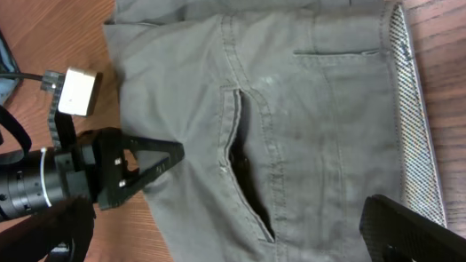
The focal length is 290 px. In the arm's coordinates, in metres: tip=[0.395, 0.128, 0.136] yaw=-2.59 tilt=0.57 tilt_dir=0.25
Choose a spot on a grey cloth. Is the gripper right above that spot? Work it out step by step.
Grey cloth: at (258, 85)
Going straight down, the gripper lands at: (327, 111)
Error right in the image ≈ -0.053 m
Error up in the image ≈ 0.013 m
Image right, in the arm's axes = (cos(yaw), sin(yaw)) = (cos(-2.59), sin(-2.59)) = (-0.852, -0.524)
Image up, in the arm's axes = (-sin(yaw), cos(yaw)) = (0.524, -0.852)
Move = error right · image right + error up · image up = -0.053 · (-0.852, -0.524) + 0.013 · (0.524, -0.852) = (0.052, 0.017) m
Goal = tip + move = (0.395, 0.128) + (0.052, 0.017) = (0.447, 0.145) m
Distance to move = √(0.052² + 0.017²) = 0.055 m
Lined up (within 0.02 m)? 0.055 ≥ 0.02, so no
